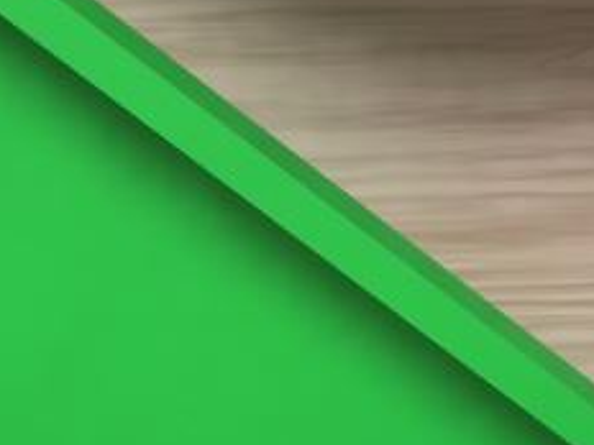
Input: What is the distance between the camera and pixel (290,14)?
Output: 20.2 centimeters.
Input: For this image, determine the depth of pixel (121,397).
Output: 21.4 centimeters.
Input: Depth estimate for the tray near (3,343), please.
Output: 21.1 centimeters.
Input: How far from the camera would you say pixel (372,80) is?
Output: 20.5 centimeters.
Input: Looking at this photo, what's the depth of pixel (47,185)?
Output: 20.5 centimeters.
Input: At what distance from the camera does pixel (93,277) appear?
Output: 20.9 centimeters.
